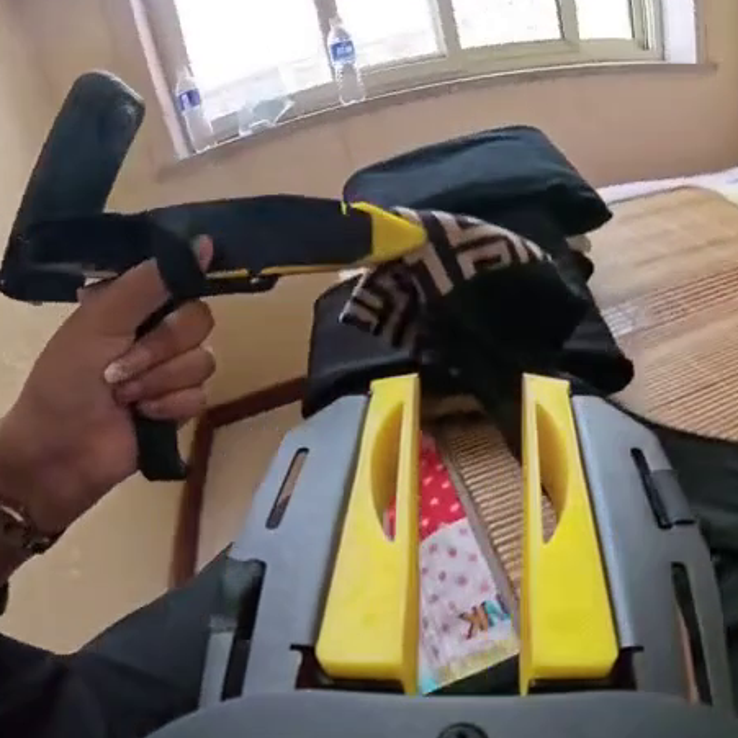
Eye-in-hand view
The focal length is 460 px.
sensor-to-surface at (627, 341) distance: 71 cm
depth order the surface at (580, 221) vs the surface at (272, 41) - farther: the surface at (272, 41)
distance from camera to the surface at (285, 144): 154 cm
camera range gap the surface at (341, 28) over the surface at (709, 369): 85 cm
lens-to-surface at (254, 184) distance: 159 cm
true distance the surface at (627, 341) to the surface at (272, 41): 161 cm
